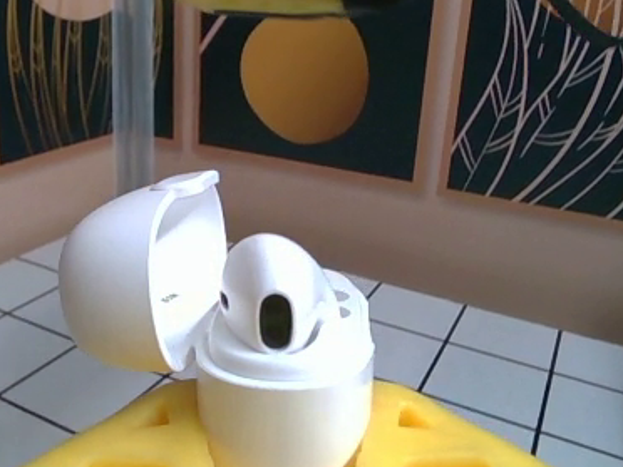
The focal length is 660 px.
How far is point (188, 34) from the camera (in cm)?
90.3
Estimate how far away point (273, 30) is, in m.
0.845
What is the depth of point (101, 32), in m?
0.895
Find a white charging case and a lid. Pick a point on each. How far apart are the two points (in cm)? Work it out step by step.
White charging case: pixel (280, 454), depth ≈ 7.1 cm
Lid: pixel (138, 275), depth ≈ 7.1 cm
Offset across the image ≈ 2.5 cm
Depth offset = 7.1 - 7.1 = 0.0 cm
Distance = √(offset across the image² + depth offset²) = √(2.5² + 0.0²) = 2.5 cm
